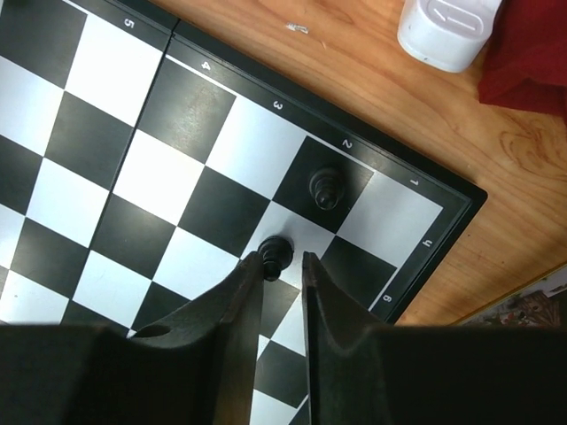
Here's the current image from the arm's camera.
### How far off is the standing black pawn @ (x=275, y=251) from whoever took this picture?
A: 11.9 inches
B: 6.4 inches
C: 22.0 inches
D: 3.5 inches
B: 6.4 inches

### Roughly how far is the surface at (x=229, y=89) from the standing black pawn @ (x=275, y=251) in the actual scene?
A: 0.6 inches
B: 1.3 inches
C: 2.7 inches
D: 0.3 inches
C: 2.7 inches

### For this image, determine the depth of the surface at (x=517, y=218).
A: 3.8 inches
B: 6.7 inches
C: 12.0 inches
B: 6.7 inches

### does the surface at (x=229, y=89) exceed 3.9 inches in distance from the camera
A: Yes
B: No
A: Yes

